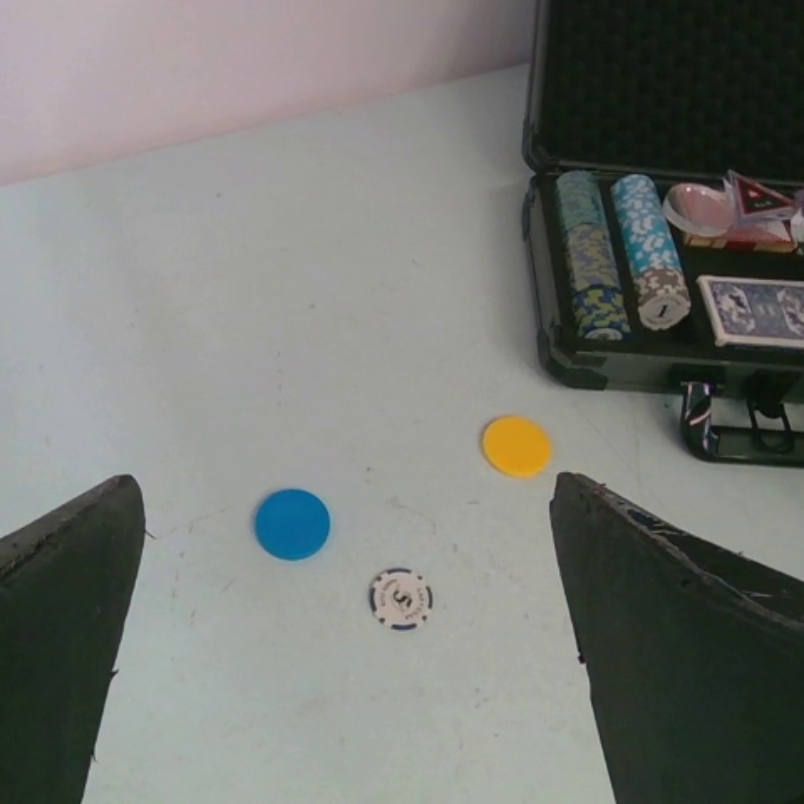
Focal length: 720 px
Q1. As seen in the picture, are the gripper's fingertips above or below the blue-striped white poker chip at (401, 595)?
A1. Above.

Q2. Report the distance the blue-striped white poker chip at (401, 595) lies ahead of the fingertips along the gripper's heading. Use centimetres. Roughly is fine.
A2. 12 centimetres.

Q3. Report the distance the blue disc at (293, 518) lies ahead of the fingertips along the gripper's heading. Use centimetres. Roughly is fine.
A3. 17 centimetres.

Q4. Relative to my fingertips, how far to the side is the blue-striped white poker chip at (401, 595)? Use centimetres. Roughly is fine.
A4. Right 3 centimetres.

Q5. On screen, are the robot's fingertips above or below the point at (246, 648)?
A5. Above.

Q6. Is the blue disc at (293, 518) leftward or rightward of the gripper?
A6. Left.

